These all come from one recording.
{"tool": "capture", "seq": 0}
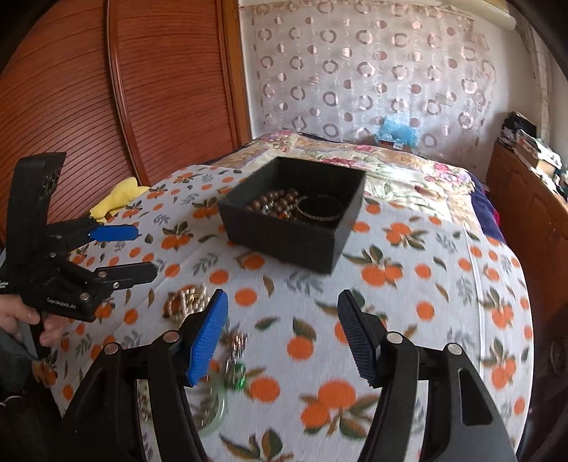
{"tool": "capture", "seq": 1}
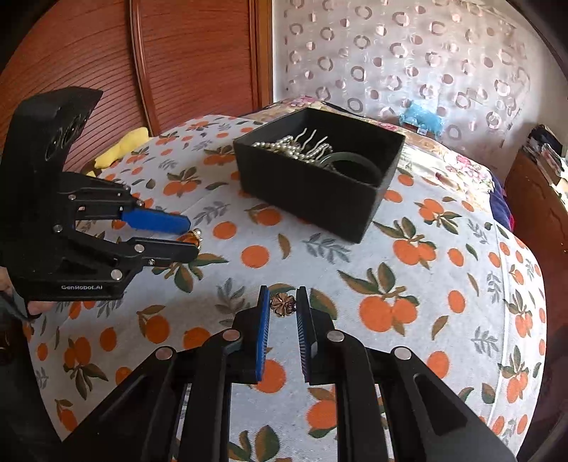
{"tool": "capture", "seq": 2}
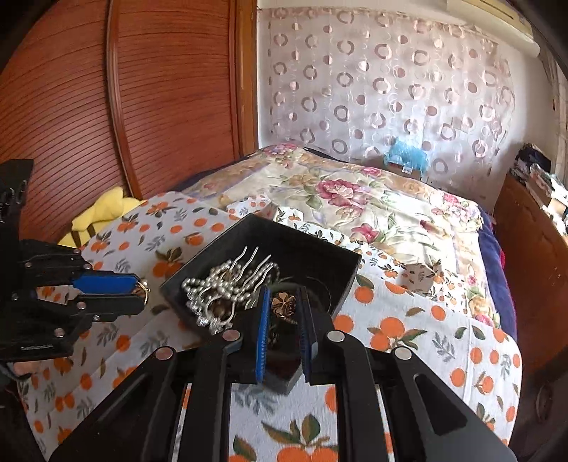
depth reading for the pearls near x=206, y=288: 7.2 in
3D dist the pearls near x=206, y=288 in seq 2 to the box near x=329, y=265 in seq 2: 4.6 in
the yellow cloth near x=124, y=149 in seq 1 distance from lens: 19.2 in
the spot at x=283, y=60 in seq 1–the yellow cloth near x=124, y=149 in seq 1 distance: 76.8 in
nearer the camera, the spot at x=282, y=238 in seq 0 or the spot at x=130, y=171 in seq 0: The spot at x=282, y=238 in seq 0
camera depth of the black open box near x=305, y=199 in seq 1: 6.7 in
